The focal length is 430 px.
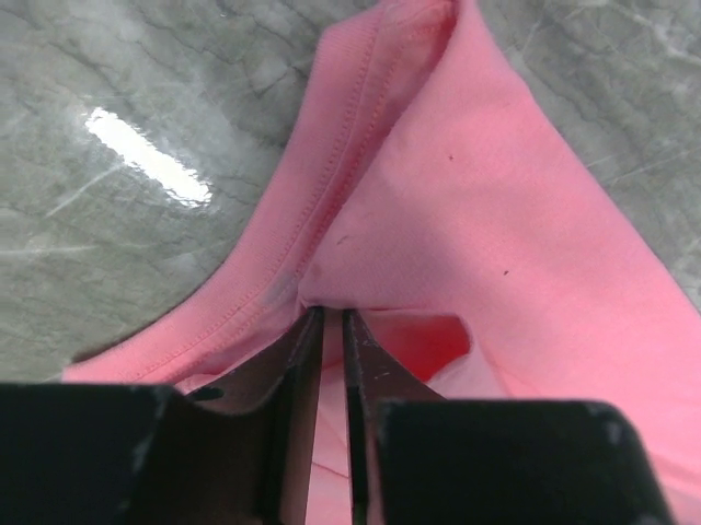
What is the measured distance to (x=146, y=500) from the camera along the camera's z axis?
0.042 metres

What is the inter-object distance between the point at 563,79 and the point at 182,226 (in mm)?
124

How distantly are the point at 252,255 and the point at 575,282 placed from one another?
11.7 cm

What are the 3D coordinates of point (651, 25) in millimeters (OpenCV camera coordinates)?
(88, -70, 124)

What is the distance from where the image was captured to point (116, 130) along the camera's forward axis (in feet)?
0.385

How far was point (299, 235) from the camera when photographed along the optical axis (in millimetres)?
137

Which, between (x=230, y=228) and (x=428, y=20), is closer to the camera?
(x=428, y=20)

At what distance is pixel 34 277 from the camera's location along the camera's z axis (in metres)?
0.133

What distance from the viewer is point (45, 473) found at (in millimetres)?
30

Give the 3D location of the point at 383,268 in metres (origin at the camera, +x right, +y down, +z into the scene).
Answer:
(0.012, 0.001, 0.144)

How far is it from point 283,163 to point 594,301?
0.417ft

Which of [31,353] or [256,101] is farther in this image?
[31,353]

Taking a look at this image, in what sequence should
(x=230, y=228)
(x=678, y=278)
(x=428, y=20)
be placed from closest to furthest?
(x=428, y=20) → (x=230, y=228) → (x=678, y=278)

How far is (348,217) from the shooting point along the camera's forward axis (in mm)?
136

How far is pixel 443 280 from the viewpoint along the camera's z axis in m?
0.149

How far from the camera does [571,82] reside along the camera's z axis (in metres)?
0.128

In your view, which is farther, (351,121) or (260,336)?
(260,336)

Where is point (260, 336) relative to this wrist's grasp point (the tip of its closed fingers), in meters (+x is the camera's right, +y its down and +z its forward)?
(-0.025, 0.007, 0.001)

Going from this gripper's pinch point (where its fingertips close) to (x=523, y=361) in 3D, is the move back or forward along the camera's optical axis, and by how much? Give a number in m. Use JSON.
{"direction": "forward", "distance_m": 0.023}

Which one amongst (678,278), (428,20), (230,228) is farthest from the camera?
(678,278)

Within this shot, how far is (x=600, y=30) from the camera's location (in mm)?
123

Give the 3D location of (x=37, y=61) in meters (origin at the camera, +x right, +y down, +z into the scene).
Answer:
(-0.079, -0.052, 0.108)

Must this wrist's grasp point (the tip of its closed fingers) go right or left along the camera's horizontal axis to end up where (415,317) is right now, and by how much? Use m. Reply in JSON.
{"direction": "right", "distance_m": 0.030}

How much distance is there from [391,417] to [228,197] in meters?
0.105

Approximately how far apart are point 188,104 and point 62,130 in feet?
0.114

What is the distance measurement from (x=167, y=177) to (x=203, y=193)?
0.011 metres

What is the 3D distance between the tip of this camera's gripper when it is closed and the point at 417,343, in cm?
3.3
